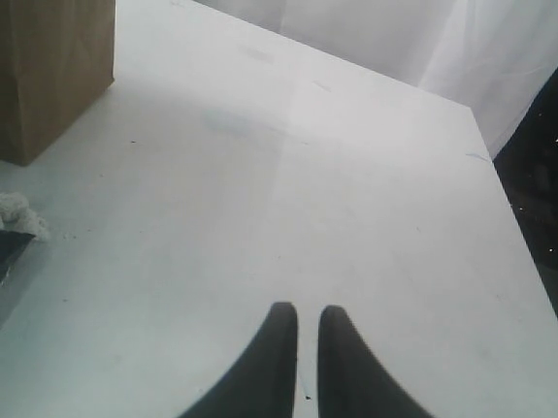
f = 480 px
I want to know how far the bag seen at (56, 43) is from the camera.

32.3 cm

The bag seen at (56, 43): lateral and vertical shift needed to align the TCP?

left by 16.6 cm, up by 6.6 cm

